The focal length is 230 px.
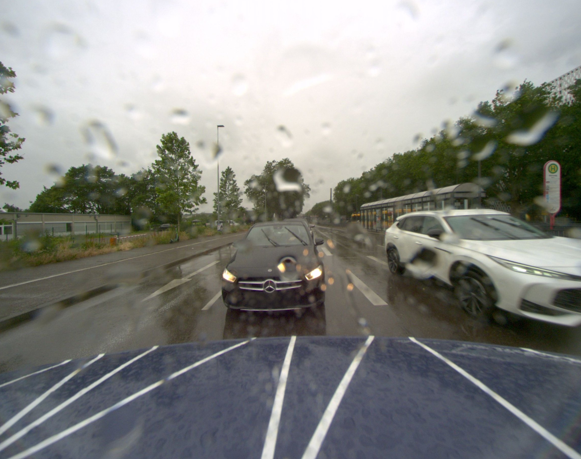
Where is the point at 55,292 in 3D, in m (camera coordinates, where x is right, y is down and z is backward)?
(-5.55, 1.47, -5.59)

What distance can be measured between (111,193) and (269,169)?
3912 cm

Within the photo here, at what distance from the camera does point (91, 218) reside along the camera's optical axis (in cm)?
4516

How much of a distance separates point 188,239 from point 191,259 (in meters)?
9.11

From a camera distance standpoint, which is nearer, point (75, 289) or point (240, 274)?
point (240, 274)

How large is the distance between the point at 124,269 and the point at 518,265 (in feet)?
33.1

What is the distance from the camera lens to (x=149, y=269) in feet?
26.6

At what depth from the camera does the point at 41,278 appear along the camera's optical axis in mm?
6782

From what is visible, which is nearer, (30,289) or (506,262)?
(506,262)

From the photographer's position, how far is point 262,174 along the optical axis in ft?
219

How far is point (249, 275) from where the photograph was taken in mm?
3676

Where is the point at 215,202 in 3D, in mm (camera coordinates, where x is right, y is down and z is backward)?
(-9895, -3689, -30773)

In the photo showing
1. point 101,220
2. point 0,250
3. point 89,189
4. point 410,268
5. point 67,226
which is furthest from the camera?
point 89,189

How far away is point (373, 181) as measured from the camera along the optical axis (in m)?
62.8

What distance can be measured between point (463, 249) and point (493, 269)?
0.75 m

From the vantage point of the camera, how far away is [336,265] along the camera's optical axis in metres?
8.26

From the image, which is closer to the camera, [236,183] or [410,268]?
[410,268]

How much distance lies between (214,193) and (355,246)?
880 inches

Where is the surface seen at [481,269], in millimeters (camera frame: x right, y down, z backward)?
(2815, 578, -3360)

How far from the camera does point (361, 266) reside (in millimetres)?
7872

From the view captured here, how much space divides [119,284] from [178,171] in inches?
545

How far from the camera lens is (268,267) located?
384cm

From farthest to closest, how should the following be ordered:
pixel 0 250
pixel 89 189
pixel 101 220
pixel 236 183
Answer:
pixel 89 189 → pixel 101 220 → pixel 236 183 → pixel 0 250
